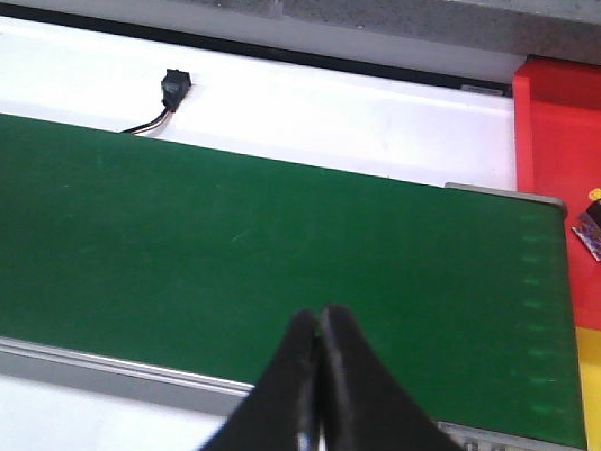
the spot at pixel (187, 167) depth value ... 36 cm
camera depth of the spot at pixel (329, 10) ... 46 cm
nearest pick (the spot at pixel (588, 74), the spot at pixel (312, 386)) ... the spot at pixel (312, 386)
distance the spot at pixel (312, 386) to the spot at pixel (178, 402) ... 27 cm
